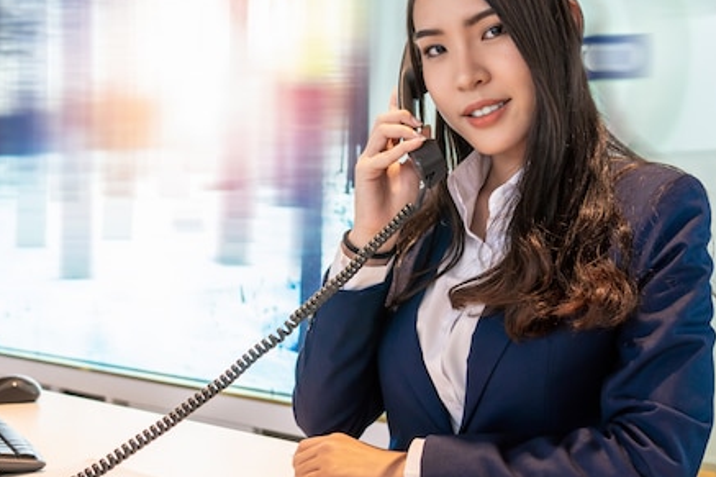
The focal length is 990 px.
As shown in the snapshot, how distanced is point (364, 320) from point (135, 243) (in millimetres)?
3003

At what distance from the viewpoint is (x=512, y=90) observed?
4.78 ft

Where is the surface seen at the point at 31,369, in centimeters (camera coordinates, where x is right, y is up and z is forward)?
(-159, -64, 497)

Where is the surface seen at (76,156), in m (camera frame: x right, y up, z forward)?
(-1.32, 0.39, 4.74)

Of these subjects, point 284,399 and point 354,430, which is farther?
point 284,399

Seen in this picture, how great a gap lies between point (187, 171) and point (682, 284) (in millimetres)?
3061

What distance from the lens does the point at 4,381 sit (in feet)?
6.95

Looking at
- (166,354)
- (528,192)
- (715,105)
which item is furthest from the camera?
(166,354)

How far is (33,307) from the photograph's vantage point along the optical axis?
4994 millimetres

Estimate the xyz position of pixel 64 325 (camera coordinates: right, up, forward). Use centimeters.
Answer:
(-138, -41, 480)

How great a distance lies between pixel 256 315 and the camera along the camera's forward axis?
382 centimetres

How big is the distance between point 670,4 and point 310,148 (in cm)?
144

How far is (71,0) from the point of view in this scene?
4745 mm

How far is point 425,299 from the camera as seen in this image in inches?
60.2

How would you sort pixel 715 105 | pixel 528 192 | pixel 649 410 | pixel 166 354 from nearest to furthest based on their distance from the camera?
1. pixel 649 410
2. pixel 528 192
3. pixel 715 105
4. pixel 166 354

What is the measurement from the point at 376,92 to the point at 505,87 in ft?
6.67

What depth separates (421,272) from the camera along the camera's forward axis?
155 centimetres

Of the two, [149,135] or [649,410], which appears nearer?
[649,410]

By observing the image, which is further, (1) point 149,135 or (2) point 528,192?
(1) point 149,135

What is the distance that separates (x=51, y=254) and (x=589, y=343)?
401cm

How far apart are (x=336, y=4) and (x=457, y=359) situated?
2.35 metres

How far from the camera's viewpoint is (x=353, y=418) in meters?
1.61

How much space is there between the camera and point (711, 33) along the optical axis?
102 inches
